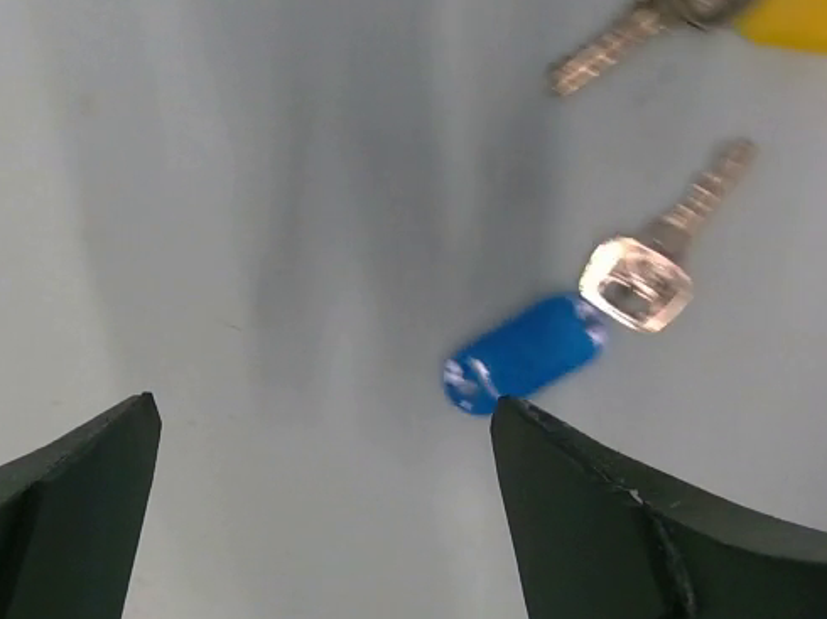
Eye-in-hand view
Check whether the blue-tagged key at (545, 341) sits less than 15 cm away from the jaw tips. Answer yes or no.

Yes

Check whether the yellow key at (812, 7) sits less than 30 cm away from the jaw tips. Answer yes or no.

Yes

